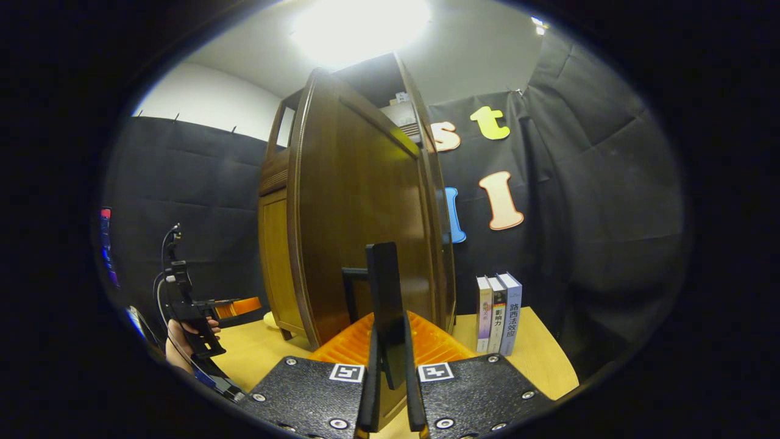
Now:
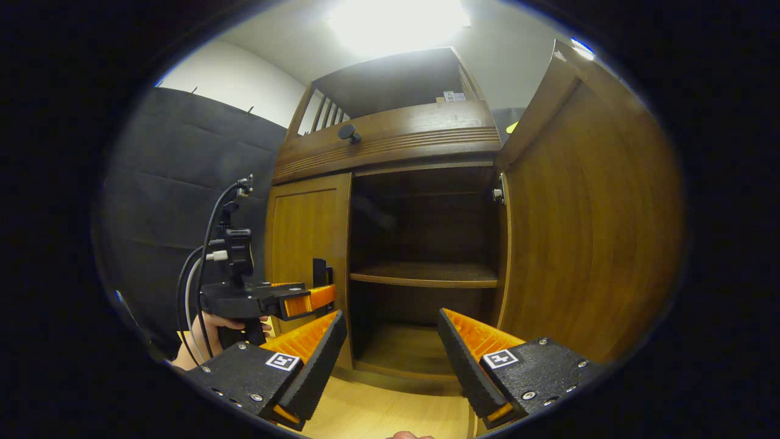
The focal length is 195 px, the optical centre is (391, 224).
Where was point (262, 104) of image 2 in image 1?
[244, 122]
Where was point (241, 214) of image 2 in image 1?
[236, 226]
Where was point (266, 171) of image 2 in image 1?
[254, 184]
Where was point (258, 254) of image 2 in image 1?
[256, 261]
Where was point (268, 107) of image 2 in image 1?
[250, 124]
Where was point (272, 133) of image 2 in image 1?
[256, 149]
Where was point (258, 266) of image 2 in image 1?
[257, 272]
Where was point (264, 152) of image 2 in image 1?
[252, 167]
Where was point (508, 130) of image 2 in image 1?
[474, 118]
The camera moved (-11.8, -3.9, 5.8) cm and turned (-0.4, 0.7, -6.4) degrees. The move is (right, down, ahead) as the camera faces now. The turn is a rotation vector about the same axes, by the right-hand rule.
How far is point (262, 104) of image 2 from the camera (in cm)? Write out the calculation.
In image 1: (244, 122)
Lens distortion: too large to triangulate
Depth by eye: about 98.2 cm
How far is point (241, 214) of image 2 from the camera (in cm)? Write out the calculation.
In image 1: (236, 226)
Lens distortion: too large to triangulate
Depth by eye: about 91.0 cm
